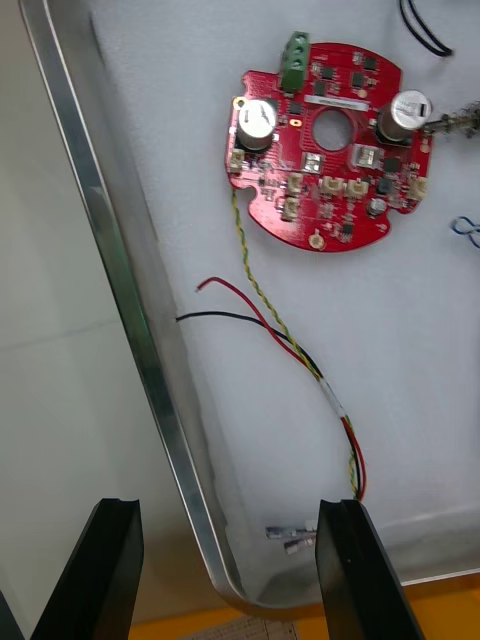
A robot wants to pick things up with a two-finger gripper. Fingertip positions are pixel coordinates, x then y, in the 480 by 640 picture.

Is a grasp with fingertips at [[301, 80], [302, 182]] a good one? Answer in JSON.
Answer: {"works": false, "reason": "misses"}

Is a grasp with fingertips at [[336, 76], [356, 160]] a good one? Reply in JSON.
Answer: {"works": false, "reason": "misses"}

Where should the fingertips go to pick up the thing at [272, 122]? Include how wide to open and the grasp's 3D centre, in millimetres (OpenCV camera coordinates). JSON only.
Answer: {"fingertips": [[211, 127], [298, 138]], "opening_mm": 38, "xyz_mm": [10, -80, 169]}

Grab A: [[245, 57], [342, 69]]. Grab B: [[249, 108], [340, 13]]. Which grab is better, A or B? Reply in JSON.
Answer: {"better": "A", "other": "blocked"}

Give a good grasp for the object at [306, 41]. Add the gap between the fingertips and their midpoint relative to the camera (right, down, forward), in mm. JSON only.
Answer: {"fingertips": [[258, 54], [331, 73]], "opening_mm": 33, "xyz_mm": [27, -110, 168]}

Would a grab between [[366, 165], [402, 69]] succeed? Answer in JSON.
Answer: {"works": true}

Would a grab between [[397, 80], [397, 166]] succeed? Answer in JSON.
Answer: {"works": true}

